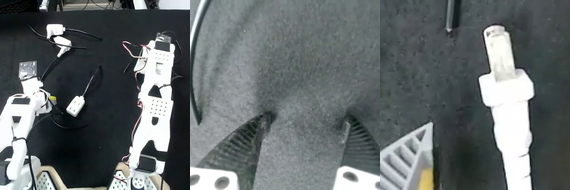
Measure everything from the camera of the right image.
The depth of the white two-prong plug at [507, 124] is 13 centimeters.
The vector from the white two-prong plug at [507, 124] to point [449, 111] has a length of 2 centimeters.
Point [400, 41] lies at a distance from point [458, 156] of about 4 centimeters.
